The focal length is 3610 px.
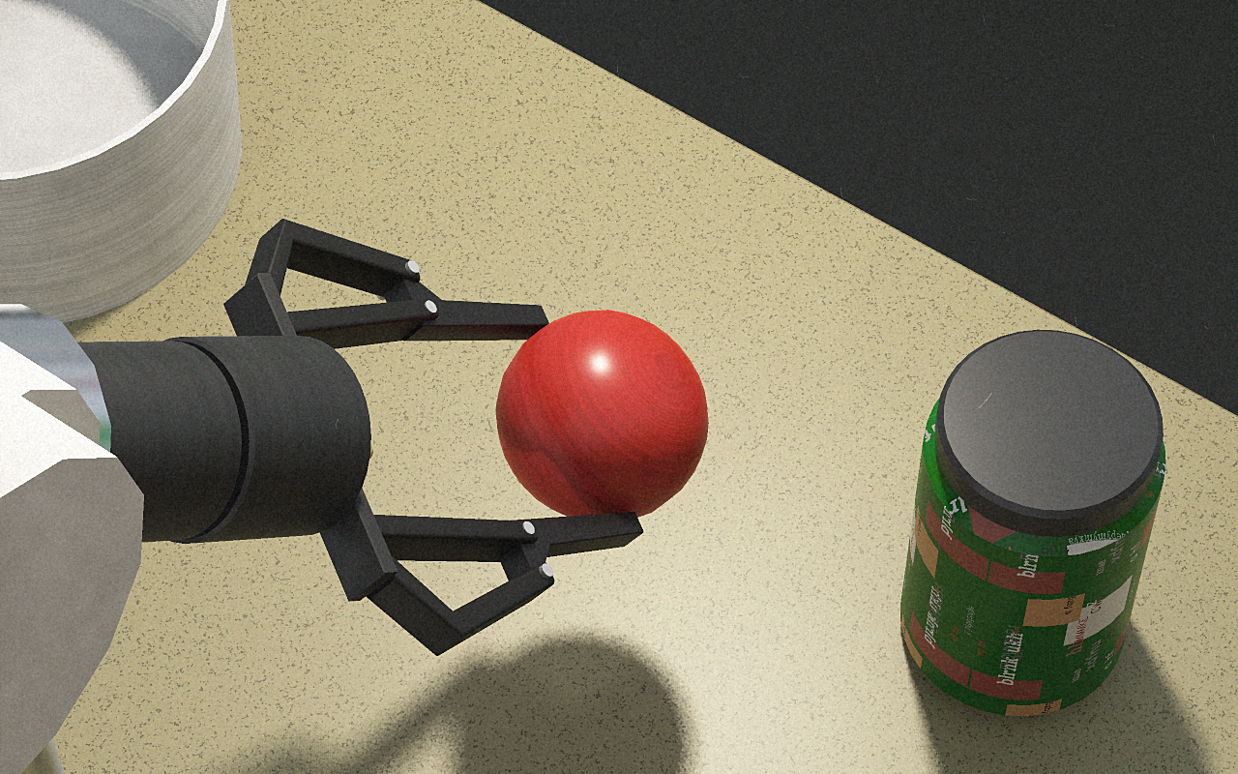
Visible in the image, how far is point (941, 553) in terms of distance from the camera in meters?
1.20

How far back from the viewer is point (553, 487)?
1169 millimetres

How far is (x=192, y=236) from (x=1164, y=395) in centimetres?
36.9

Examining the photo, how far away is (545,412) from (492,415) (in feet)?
0.57

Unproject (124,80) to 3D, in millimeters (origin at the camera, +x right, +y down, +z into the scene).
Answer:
(-194, -120, 1413)

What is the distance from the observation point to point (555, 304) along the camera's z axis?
1360 mm

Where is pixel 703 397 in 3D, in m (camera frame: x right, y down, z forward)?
(0.028, 0.003, 1.186)

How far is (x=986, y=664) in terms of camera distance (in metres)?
1.23

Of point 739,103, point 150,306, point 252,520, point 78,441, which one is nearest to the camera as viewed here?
point 78,441

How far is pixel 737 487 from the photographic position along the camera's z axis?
4.316ft

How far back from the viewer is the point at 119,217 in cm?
131.5

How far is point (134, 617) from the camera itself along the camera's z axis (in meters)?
1.28

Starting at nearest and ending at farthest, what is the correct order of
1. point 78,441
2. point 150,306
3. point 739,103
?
1. point 78,441
2. point 150,306
3. point 739,103

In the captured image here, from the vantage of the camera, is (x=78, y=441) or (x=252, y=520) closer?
(x=78, y=441)

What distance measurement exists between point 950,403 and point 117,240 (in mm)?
334

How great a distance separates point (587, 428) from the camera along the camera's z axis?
115.7cm

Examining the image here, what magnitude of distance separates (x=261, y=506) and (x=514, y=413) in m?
0.15

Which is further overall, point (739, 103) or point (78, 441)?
point (739, 103)

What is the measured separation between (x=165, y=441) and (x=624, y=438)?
196 millimetres

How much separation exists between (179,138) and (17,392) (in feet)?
1.34

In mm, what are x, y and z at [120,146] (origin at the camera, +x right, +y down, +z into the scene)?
(-177, -85, 1284)

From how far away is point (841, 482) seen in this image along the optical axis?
1317 mm

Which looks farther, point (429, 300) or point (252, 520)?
point (429, 300)
